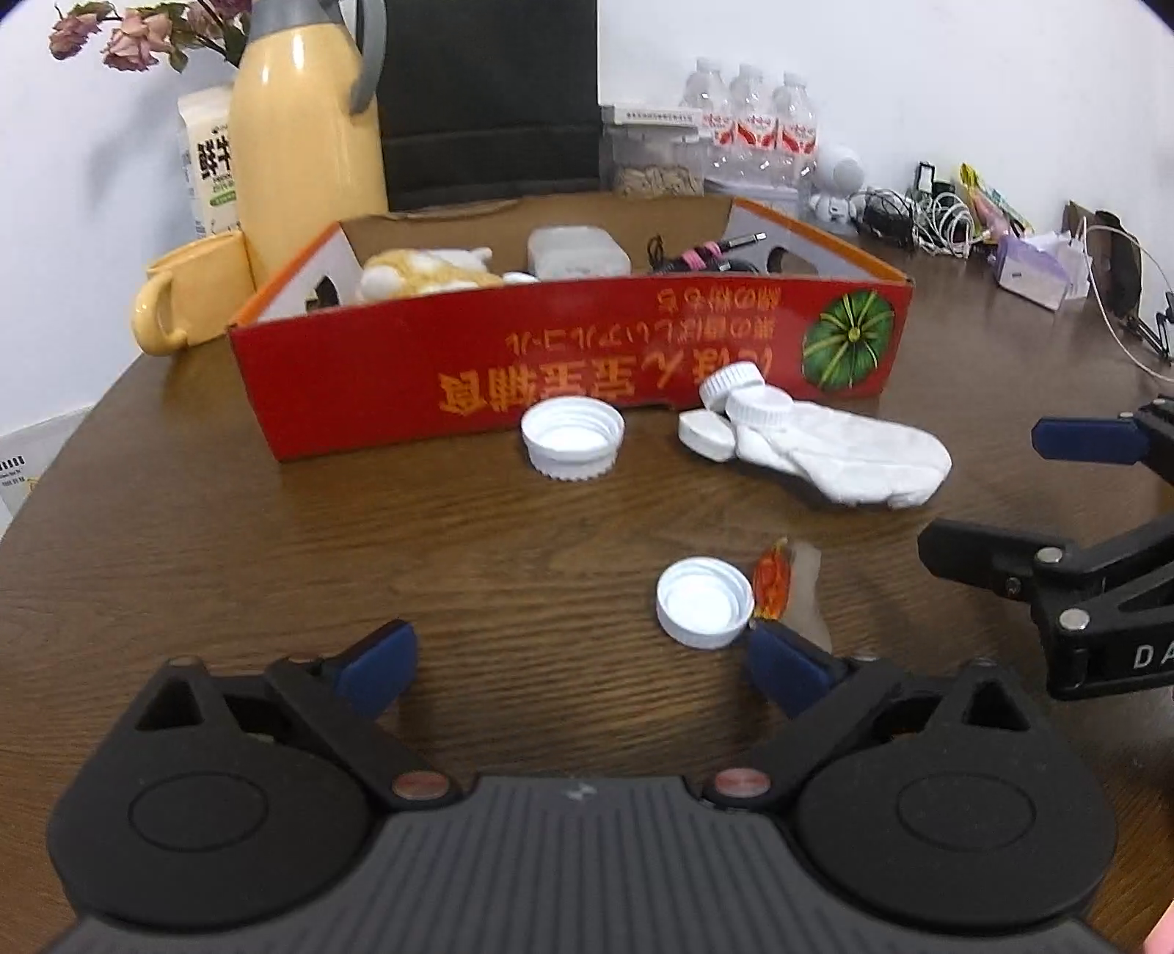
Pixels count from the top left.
If something moved straight from the lens to each object at the same pace, which trip, to the yellow mug or the small white bottle cap at (572, 439), would be slower?
Answer: The yellow mug.
Which direction, left or right, would the yellow mug need to go to end up on the other side of the small white bottle cap at (572, 439) as seen by the camera?
Answer: Right.
To stop the yellow mug from being pushed sideways into the small white bottle cap at (572, 439), which side of the yellow mug should a stopper go on, left or right, as the camera sees it?
Answer: Right.
If the small white bottle cap at (572, 439) were perfectly sharp in this shot, would any blur on the yellow mug come from it being behind the focus or in front of the focus?
Answer: Behind the focus.
